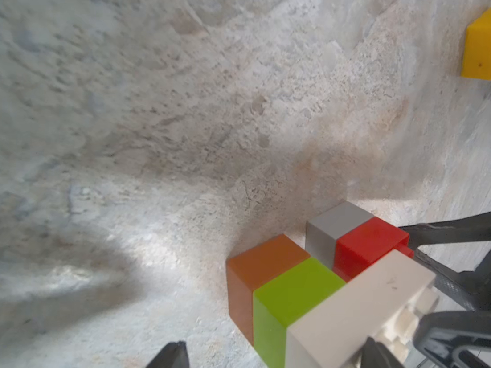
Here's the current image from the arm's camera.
[request] Along the direction of approach, how far does the lime green brick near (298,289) lie ahead of the tips? Use centimeters. Round it.
[reply] 2
